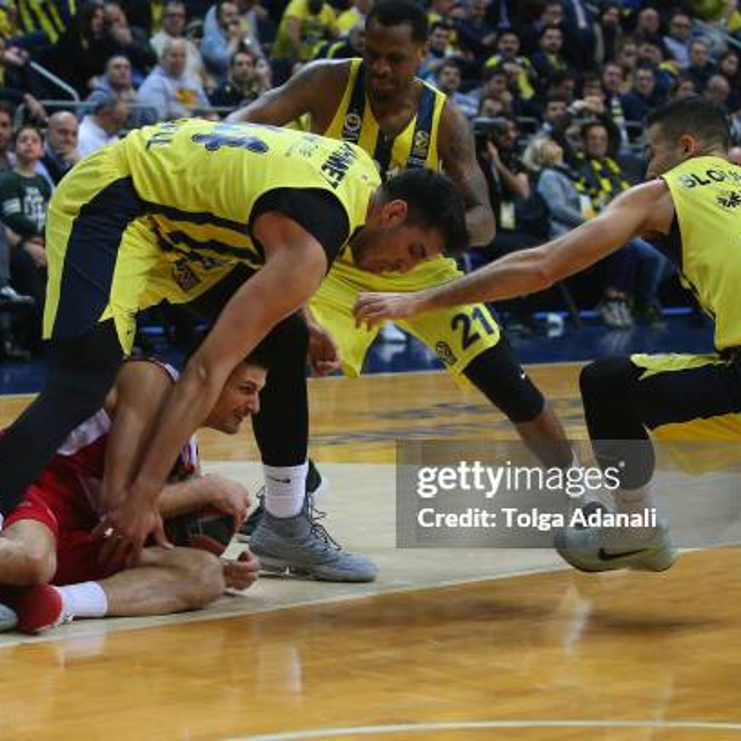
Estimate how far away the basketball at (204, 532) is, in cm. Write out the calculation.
Endpoints: (164, 521), (233, 537)
Actual size ≈ 20.2 cm
Size in pixels = √((233 - 164)² + (537 - 521)²) = 71 px
Focal length ≈ 1940 px
Distance = focal length · actual size / size in pixels = 1940 · 20.2 / 71 = 551.9 cm
